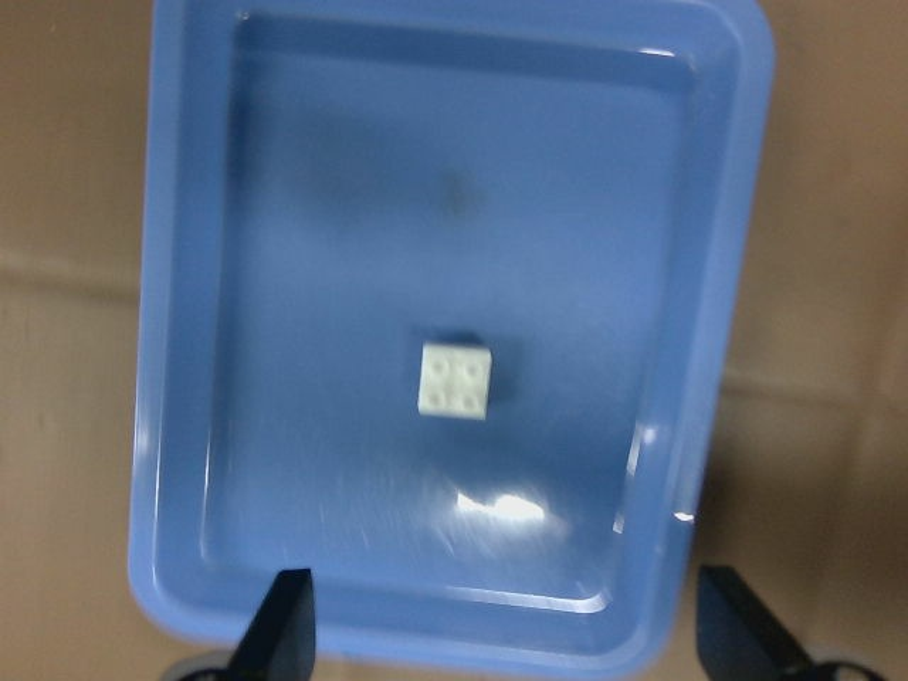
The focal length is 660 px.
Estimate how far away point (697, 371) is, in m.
0.306
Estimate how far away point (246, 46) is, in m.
0.312
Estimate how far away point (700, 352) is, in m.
0.305
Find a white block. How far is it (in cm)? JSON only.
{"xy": [456, 372], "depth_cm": 31.3}
